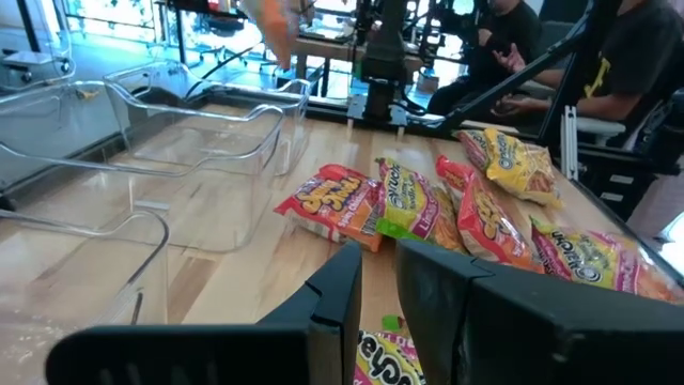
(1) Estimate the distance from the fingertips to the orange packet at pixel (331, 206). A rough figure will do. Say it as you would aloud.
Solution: twenty-eight centimetres
